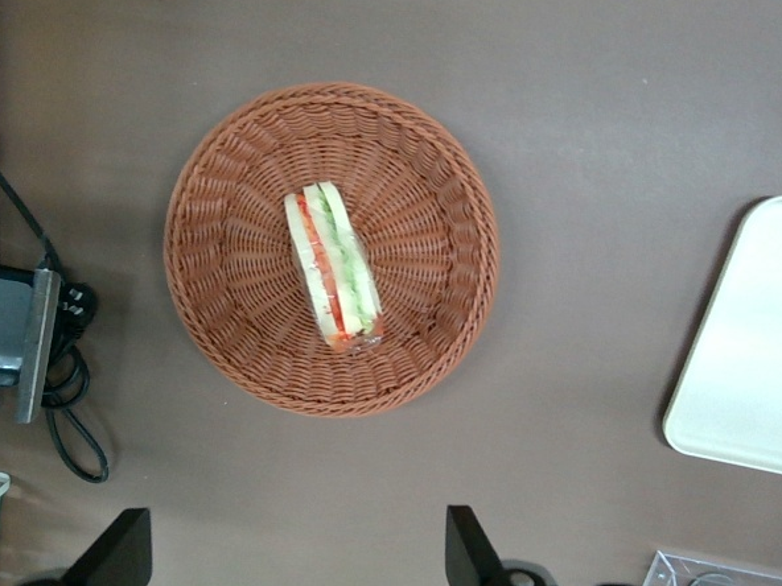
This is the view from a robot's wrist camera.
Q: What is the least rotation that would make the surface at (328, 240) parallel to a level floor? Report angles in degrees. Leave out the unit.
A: 45
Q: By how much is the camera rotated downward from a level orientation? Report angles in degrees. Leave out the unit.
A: 77
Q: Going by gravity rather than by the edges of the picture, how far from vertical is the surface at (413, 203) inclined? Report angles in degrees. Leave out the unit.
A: 80
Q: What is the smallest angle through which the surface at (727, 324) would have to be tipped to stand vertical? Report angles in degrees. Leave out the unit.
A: 89
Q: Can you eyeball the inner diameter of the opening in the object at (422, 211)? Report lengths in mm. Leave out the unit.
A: 271
